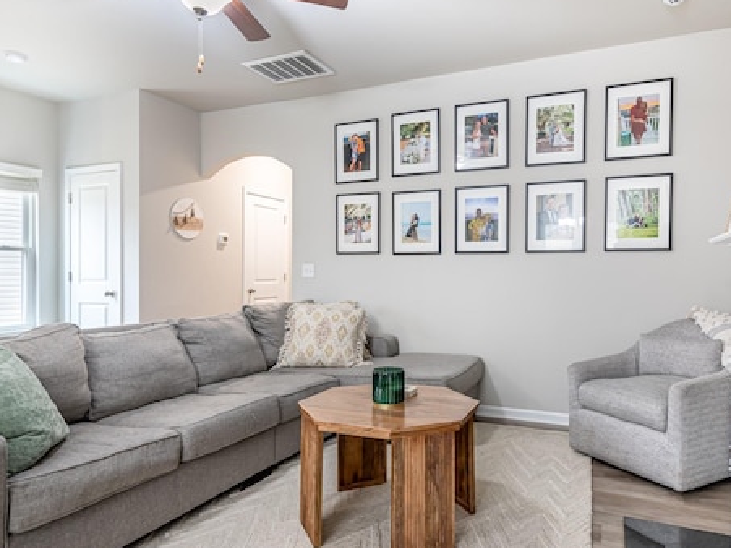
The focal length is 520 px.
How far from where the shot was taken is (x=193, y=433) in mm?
2336

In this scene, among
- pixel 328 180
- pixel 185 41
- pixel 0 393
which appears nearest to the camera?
pixel 0 393

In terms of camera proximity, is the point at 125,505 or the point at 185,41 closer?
the point at 125,505

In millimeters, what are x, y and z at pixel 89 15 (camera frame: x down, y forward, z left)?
(-1577, 3289, 1668)

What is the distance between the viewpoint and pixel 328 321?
12.6 feet

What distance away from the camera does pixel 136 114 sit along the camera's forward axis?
4659 mm

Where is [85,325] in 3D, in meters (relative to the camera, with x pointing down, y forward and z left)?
(0.47, 5.04, 2.59)

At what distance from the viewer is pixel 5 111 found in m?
4.73

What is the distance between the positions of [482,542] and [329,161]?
3.36 m

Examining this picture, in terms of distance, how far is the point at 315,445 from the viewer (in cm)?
215

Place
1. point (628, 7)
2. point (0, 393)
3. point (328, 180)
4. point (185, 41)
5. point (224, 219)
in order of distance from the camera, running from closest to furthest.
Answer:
point (0, 393) → point (628, 7) → point (185, 41) → point (328, 180) → point (224, 219)

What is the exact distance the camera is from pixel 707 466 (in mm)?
2500

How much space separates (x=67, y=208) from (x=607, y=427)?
4.94 m

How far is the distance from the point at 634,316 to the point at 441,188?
5.59 feet

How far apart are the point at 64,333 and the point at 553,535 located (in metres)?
2.37

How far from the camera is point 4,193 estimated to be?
4776 millimetres

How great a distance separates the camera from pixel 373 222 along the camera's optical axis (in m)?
4.42

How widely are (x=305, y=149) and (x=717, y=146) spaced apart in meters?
3.20

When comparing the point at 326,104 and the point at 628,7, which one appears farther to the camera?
the point at 326,104

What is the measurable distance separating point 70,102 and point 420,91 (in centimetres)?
330

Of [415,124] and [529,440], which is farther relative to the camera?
[415,124]

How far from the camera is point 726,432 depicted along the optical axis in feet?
8.29

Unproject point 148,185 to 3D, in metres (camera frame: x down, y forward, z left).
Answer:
(-0.78, 4.73, 1.90)
